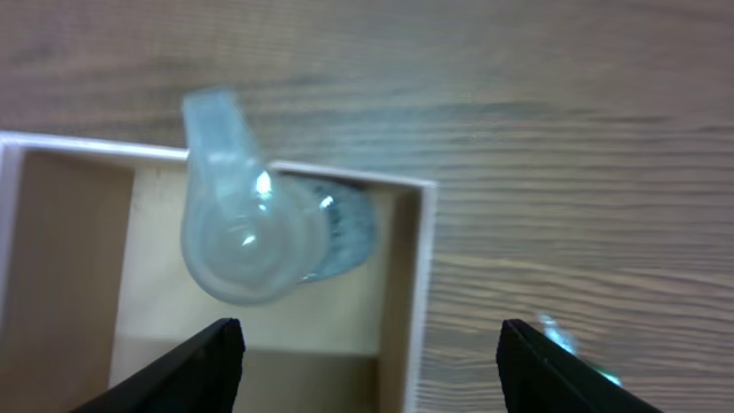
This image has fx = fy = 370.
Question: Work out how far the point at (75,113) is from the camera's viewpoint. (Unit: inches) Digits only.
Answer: 10.0

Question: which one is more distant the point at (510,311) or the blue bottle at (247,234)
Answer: point at (510,311)

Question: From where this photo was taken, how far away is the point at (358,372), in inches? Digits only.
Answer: 10.4

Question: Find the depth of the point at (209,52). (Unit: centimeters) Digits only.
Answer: 26.3

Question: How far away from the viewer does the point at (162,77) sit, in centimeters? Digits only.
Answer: 26.0

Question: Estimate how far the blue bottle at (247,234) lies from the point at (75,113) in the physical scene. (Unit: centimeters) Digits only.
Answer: 24.1

